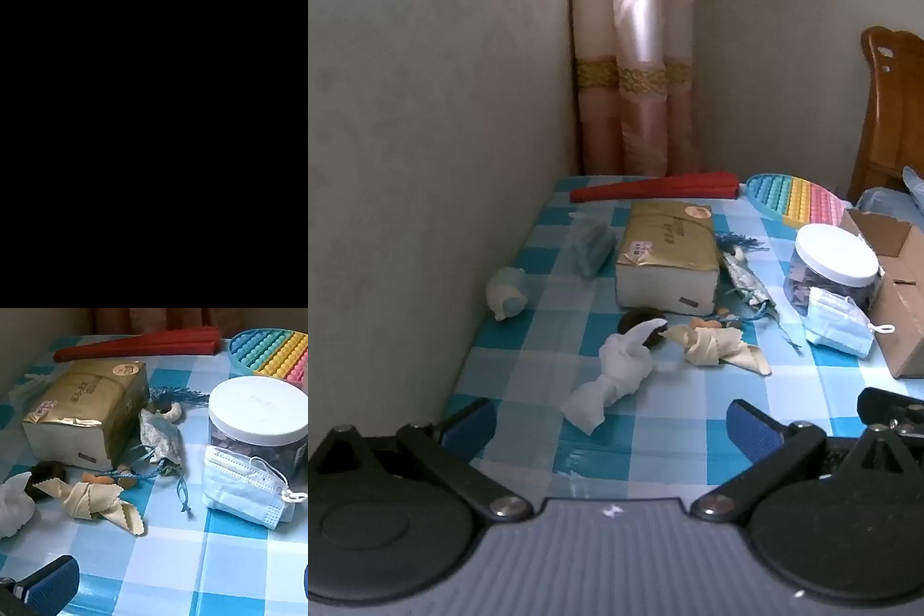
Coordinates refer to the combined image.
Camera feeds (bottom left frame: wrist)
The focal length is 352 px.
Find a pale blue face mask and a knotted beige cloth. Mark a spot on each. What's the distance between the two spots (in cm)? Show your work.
Pale blue face mask: at (247, 487), depth ≈ 28.2 cm
Knotted beige cloth: at (97, 503), depth ≈ 29.5 cm
Offset across the image ≈ 12.7 cm
Depth offset = 29.5 − 28.2 = 1.3 cm
Straight-line distance = √(offset across the image² + depth offset²) = √(12.7² + 1.3²) = 12.8 cm
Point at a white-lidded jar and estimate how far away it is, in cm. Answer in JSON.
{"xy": [258, 426], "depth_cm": 28.4}
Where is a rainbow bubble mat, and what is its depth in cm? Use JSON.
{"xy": [279, 353], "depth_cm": 51.3}
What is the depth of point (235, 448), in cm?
29.9
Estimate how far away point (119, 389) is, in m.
0.342
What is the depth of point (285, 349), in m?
0.523
